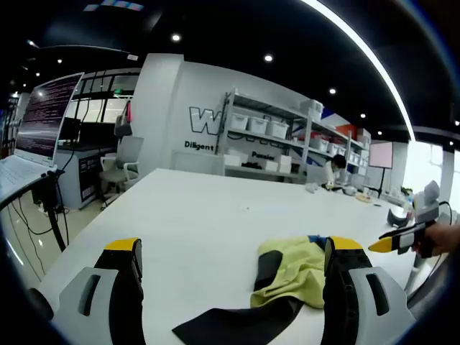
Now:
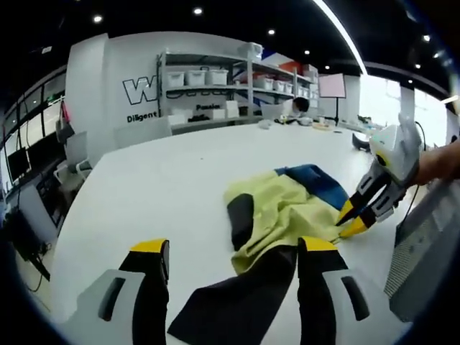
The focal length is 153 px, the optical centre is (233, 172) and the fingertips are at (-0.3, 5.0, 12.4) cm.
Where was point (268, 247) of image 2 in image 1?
[281, 294]
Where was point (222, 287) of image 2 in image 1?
[235, 312]
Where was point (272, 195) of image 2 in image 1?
[298, 257]
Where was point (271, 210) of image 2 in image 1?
[293, 268]
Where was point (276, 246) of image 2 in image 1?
[288, 295]
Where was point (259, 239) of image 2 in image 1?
[277, 287]
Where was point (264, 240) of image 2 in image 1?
[281, 289]
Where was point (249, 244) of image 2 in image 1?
[269, 288]
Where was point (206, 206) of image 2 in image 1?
[240, 252]
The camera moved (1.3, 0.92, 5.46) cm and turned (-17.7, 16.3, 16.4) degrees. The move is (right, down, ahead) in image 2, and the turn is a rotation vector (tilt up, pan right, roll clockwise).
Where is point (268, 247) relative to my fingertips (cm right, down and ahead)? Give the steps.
In image 1: (281, 294)
Lens distortion: too large to triangulate
Depth by eye ≈ 15.3 cm
Right of the camera ≈ 3.9 cm
Down from the camera ≈ 8.4 cm
From the fingertips = (right, down, depth) - fingertips = (3.9, 8.4, 15.3) - (-0.3, 5.0, 12.4) = (4.2, 3.4, 2.9) cm
Is that point where the fingertips would close? no
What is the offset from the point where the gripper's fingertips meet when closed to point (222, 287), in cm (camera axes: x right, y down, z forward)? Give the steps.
In image 1: (235, 312)
Lens distortion: too large to triangulate
Depth by eye ≈ 13.1 cm
Right of the camera ≈ -1.2 cm
Down from the camera ≈ 12.5 cm
From the fingertips = (right, down, depth) - fingertips = (-1.2, 12.5, 13.1) - (-0.3, 5.0, 12.4) = (-0.9, 7.5, 0.7) cm
Is that point where the fingertips would close? no
